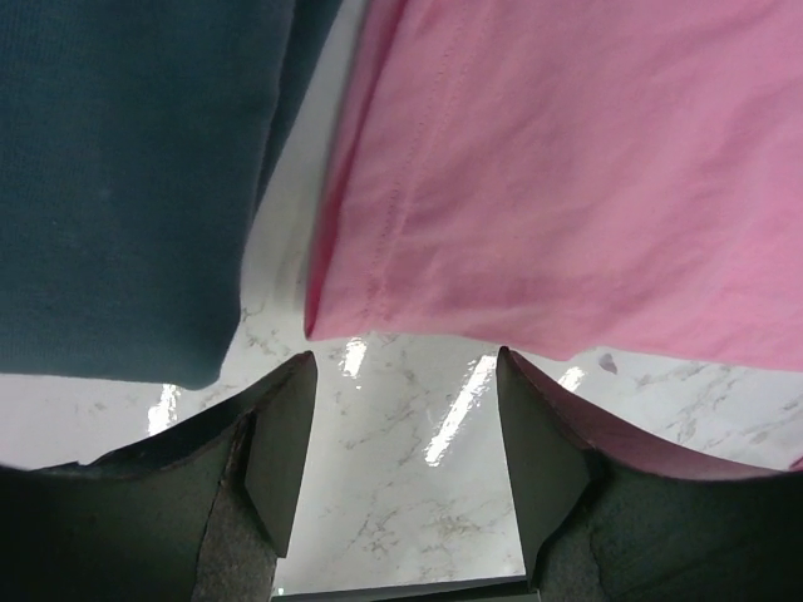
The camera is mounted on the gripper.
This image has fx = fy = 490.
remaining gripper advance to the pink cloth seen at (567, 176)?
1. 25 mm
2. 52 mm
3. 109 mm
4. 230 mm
2.
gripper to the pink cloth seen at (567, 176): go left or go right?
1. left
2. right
2.
